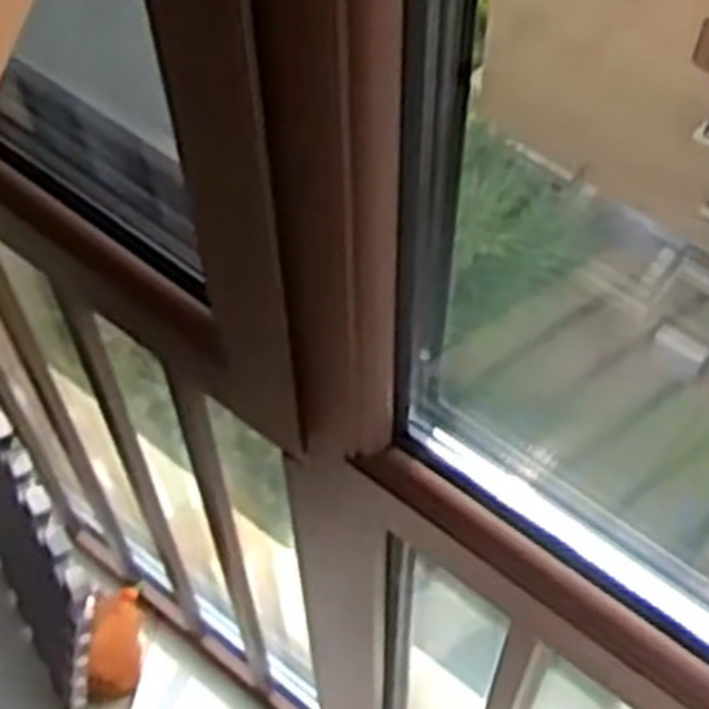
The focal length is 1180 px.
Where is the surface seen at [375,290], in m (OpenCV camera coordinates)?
(0.010, -0.030, 0.549)

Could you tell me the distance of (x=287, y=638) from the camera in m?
1.40

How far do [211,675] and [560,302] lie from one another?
3.867 ft

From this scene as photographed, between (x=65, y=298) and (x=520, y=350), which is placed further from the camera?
(x=520, y=350)

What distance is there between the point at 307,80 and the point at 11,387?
925 millimetres

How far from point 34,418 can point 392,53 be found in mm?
955

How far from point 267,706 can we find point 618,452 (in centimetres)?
82.3

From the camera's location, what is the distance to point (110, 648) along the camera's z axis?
1512 mm

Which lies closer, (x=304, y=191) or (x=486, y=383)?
(x=304, y=191)

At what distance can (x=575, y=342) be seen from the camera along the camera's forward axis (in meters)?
2.39

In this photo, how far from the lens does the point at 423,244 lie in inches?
21.56

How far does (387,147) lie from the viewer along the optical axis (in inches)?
18.28

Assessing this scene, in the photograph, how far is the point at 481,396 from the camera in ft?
7.47

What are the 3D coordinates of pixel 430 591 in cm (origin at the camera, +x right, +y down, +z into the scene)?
(9.4, 29.0, 144.1)

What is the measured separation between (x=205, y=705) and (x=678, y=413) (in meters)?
1.00

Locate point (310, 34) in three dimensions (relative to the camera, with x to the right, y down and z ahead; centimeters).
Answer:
(-1.5, -11.2, 41.5)

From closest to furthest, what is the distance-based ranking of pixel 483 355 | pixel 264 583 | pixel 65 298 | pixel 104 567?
pixel 65 298, pixel 264 583, pixel 104 567, pixel 483 355

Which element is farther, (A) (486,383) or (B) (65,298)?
(A) (486,383)

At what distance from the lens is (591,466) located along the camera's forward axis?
6.607ft

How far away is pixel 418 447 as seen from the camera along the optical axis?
66.6 centimetres

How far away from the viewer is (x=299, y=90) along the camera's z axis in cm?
43.9

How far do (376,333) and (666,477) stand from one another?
1523 mm

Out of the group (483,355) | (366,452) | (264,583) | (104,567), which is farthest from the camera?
(483,355)
